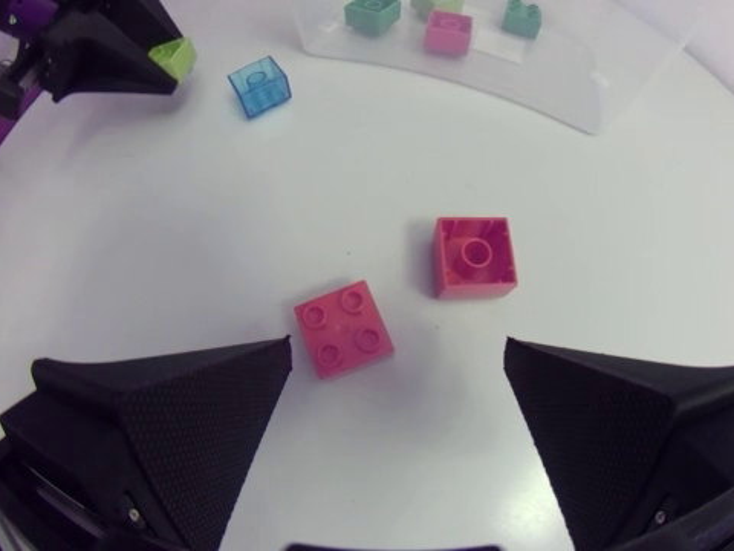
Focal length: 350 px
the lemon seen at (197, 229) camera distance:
not found
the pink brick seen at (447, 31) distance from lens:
6.4 inches
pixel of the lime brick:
(176, 61)
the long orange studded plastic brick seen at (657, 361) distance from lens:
not visible
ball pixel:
not in the image
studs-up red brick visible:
Y
